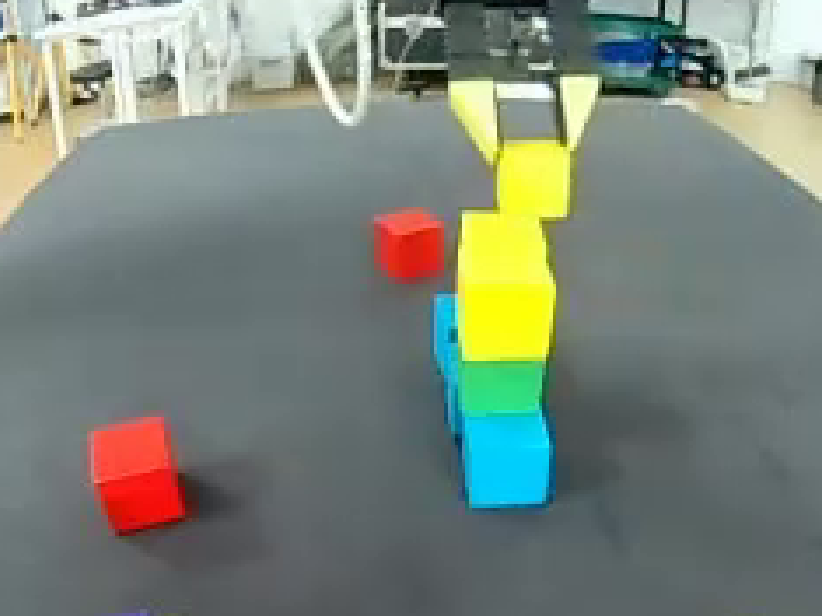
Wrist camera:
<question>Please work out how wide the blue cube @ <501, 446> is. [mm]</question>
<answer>32 millimetres</answer>
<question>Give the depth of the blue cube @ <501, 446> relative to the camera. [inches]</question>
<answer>11 inches</answer>
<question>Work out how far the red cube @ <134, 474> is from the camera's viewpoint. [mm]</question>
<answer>246 millimetres</answer>
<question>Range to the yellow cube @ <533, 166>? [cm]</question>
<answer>33 centimetres</answer>
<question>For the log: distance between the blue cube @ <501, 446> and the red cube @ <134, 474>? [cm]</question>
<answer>14 centimetres</answer>
